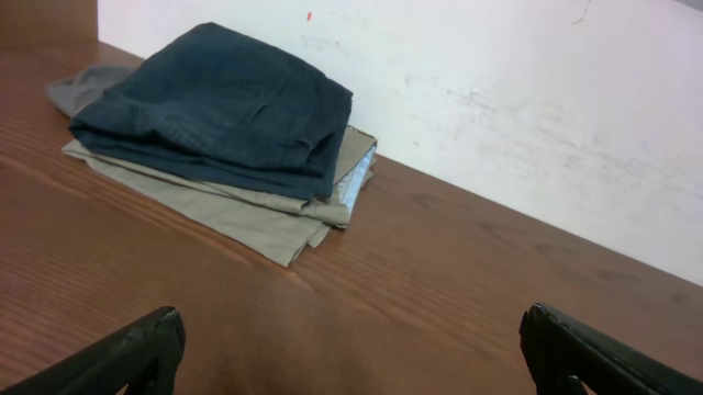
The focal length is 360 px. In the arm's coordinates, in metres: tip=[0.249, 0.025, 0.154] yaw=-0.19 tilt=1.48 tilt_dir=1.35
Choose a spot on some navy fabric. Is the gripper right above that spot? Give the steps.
Navy fabric: at (225, 114)
Going straight down, the gripper lands: below the image
Gap right in the image ~ -0.119 m
Gap up in the image ~ 0.337 m
Image right, in the arm's axes = (cos(yaw), sin(yaw)) = (cos(-0.19), sin(-0.19)) = (0.982, -0.189)
Image up, in the arm's axes = (-sin(yaw), cos(yaw)) = (0.189, 0.982)
Move = gap right * image right + gap up * image up = -0.119 * (0.982, -0.189) + 0.337 * (0.189, 0.982) = (-0.053, 0.353) m
Target = tip + move = (0.249, 0.025) + (-0.053, 0.353) = (0.196, 0.378) m
Distance to move = sqrt((-0.053)**2 + 0.353**2) = 0.357 m
Lined up (within 0.02 m)? 0.357 >= 0.02, so no
